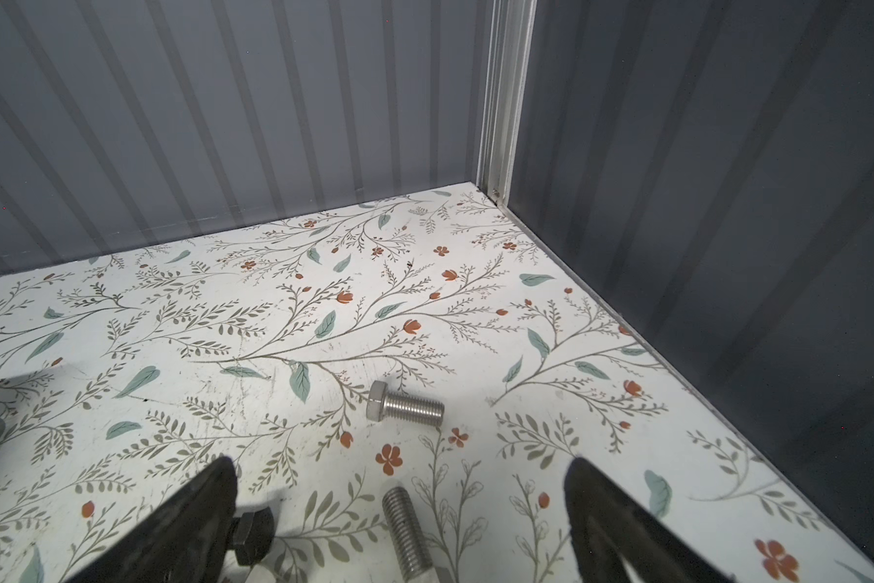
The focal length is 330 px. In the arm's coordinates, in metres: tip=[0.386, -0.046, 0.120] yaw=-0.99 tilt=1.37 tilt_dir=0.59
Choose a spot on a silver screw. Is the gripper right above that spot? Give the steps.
Silver screw: at (406, 529)
Spot straight below the gripper: (407, 574)
Error right in the picture ≈ -0.001 m
Error up in the picture ≈ 0.017 m
Picture right, in the arm's axes = (cos(yaw), sin(yaw)) = (cos(-0.99), sin(-0.99)) = (0.549, -0.836)
Picture up, in the arm's axes = (-sin(yaw), cos(yaw)) = (0.836, 0.549)
Move = error right × picture right + error up × picture up = -0.001 × (0.549, -0.836) + 0.017 × (0.836, 0.549) = (0.014, 0.010) m
Target = tip + move = (0.386, -0.046) + (0.014, 0.010) = (0.400, -0.036) m
Length of the move = √(0.014² + 0.010²) = 0.017 m
Lined up (within 0.02 m)? 0.017 < 0.02, so yes
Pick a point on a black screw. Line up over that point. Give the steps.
Black screw: at (253, 534)
Spot straight below the gripper: (407, 574)
Error right in the picture ≈ -0.078 m
Error up in the picture ≈ 0.016 m
Picture right, in the arm's axes = (cos(yaw), sin(yaw)) = (cos(-0.99), sin(-0.99)) = (0.549, -0.836)
Picture up, in the arm's axes = (-sin(yaw), cos(yaw)) = (0.836, 0.549)
Move = error right × picture right + error up × picture up = -0.078 × (0.549, -0.836) + 0.016 × (0.836, 0.549) = (-0.029, 0.074) m
Target = tip + move = (0.386, -0.046) + (-0.029, 0.074) = (0.357, 0.028) m
Length of the move = √((-0.029)² + 0.074²) = 0.079 m
Lined up before the move (within 0.02 m)? 0.079 ≥ 0.02, so no
